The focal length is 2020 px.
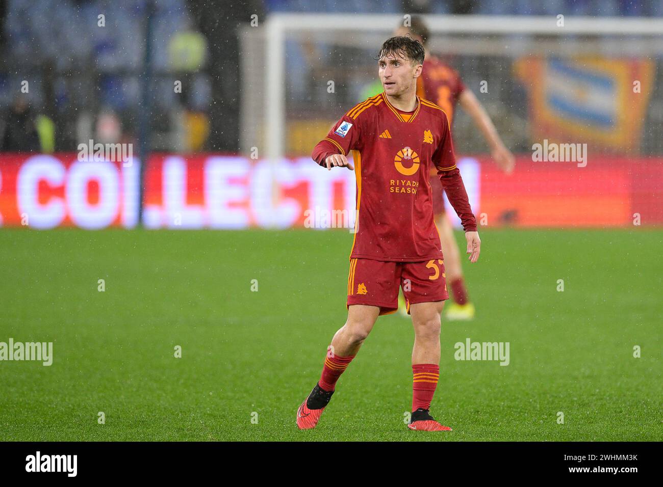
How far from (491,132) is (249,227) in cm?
1482

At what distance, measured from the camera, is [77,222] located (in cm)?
3039

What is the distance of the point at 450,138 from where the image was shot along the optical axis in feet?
31.3

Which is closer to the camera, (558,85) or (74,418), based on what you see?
(74,418)

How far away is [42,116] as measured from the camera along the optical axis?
38.9 meters

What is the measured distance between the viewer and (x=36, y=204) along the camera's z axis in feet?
99.8

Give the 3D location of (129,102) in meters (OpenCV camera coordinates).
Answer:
(-4.19, -2.92, 41.78)

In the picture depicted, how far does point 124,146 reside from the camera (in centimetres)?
3631

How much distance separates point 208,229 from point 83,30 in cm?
1407

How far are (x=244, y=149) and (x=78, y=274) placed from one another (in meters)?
15.4

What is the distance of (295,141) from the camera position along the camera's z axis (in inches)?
1319

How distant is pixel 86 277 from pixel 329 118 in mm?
14868

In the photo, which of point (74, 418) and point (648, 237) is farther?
point (648, 237)

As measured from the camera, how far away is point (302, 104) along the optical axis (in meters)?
35.5

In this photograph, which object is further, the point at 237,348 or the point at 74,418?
the point at 237,348

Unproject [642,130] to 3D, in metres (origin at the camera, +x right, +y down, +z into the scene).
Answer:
(5.50, -2.00, 35.62)

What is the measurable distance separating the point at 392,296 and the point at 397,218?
35 cm

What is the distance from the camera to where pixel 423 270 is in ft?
30.0

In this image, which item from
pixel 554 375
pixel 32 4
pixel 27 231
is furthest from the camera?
pixel 32 4

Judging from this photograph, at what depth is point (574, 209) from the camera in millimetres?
31484

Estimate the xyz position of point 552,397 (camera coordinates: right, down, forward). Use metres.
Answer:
(1.19, 0.83, 10.87)

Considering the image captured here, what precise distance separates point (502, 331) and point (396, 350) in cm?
170
